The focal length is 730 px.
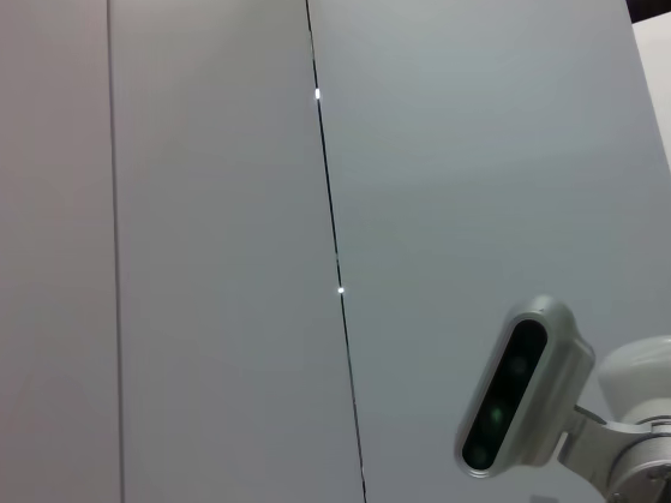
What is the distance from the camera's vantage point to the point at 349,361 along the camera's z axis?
910 mm

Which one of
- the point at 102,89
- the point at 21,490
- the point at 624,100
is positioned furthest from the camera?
the point at 624,100

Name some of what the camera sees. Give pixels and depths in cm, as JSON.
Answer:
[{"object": "grey wall", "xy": [199, 262], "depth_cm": 68.3}]

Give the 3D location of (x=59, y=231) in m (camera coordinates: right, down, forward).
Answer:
(-0.201, -0.015, 0.537)

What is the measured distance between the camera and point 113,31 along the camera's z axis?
2.148ft

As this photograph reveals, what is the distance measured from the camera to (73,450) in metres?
0.49

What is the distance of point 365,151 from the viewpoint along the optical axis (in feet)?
3.19

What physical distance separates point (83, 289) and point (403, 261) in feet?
1.52

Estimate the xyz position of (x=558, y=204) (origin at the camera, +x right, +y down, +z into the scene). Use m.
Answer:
(0.262, -0.055, 0.863)

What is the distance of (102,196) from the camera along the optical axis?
0.59 m

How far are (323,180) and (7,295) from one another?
55.4cm

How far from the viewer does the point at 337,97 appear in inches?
39.72

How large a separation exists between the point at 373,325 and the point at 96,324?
427 mm

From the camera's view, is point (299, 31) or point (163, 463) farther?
point (299, 31)

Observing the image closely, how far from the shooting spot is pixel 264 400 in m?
0.72

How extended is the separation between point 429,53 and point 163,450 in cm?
63.0

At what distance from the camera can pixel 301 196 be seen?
908 mm

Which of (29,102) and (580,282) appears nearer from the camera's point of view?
(29,102)
